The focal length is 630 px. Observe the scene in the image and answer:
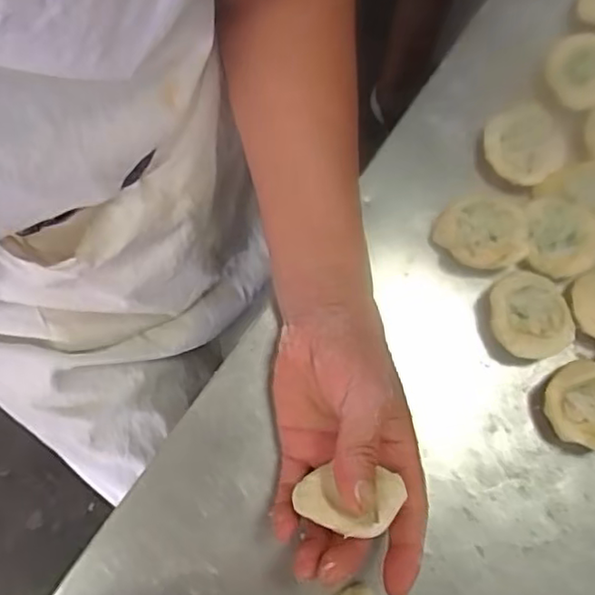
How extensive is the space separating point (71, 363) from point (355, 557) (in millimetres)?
286

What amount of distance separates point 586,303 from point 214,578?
29.8cm

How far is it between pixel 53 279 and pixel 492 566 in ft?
1.124

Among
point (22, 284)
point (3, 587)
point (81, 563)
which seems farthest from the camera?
point (3, 587)

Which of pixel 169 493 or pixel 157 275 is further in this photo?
pixel 157 275

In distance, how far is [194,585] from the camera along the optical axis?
37.9cm

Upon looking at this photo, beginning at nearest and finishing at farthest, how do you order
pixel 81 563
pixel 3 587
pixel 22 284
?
pixel 81 563, pixel 22 284, pixel 3 587

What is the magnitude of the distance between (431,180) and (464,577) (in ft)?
0.856

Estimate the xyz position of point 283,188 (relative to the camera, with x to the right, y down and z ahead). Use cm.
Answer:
(-0.9, -6.9, 40.4)

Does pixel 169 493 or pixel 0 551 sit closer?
pixel 169 493

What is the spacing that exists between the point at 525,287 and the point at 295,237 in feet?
0.512

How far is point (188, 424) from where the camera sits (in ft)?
1.340

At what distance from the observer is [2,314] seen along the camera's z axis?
0.487 metres

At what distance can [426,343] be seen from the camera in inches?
17.15

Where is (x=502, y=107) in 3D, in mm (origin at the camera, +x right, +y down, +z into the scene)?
(143, -132, 447)

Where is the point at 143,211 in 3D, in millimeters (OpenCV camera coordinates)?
(-102, -57, 417)

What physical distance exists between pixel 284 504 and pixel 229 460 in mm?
56

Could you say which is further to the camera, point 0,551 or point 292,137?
point 0,551

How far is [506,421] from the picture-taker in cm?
42.1

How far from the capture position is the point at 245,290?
587mm

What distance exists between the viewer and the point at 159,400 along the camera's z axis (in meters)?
0.567

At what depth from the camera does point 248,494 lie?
0.398 metres

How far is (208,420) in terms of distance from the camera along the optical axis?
0.409m
